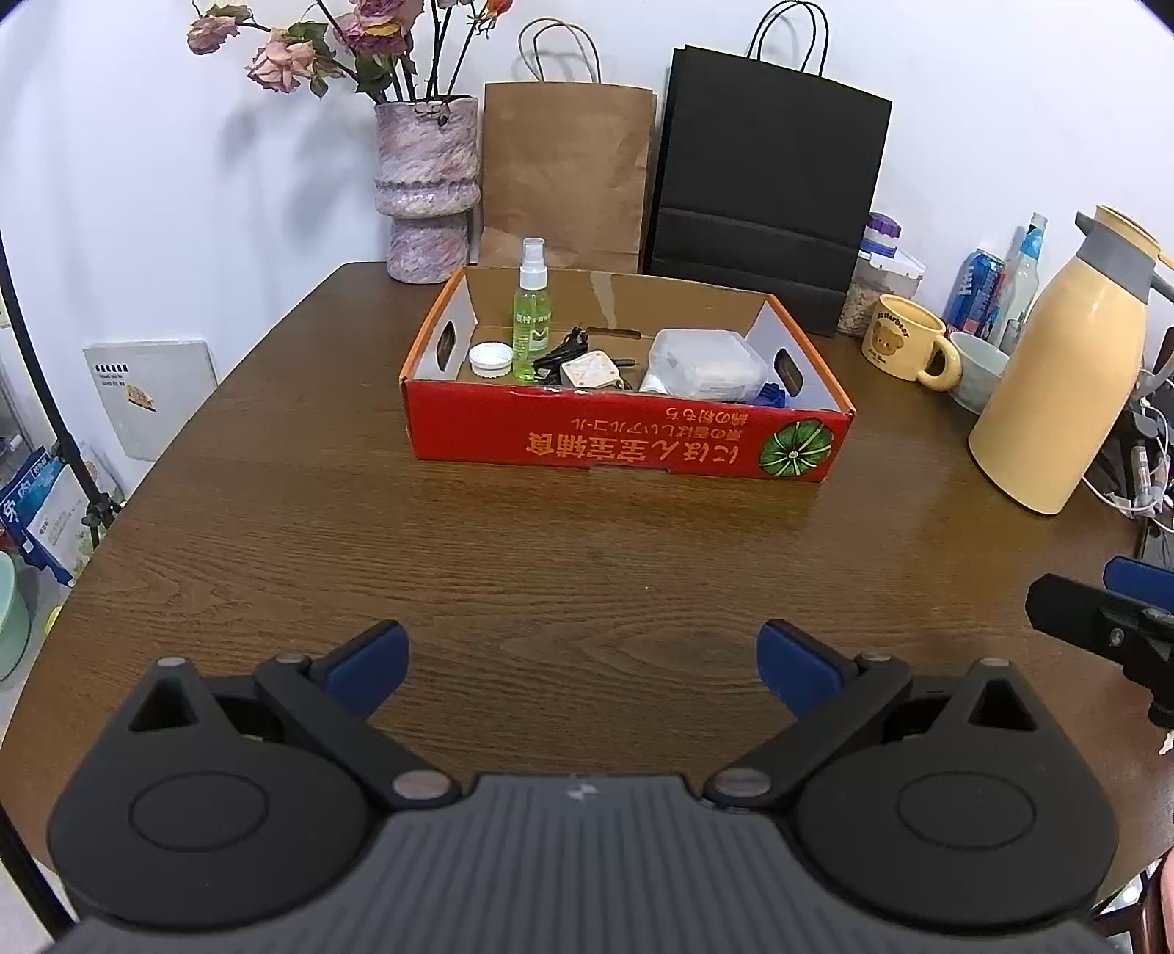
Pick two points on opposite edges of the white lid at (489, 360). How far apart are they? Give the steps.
Actual size ≈ 4.2 cm
Edge pixels: (467, 360), (513, 360)
Size in the image = 513 - 467 = 46 px
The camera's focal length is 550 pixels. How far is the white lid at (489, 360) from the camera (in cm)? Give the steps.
Depth = focal length × actual size / size in the image = 550 × 4.2 / 46 = 50.2 cm
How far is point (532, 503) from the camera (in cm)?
37.6
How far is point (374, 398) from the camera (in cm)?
45.2
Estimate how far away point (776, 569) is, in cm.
35.1
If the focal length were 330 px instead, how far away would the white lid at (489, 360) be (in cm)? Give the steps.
Depth = focal length × actual size / size in the image = 330 × 4.2 / 46 = 30.1 cm
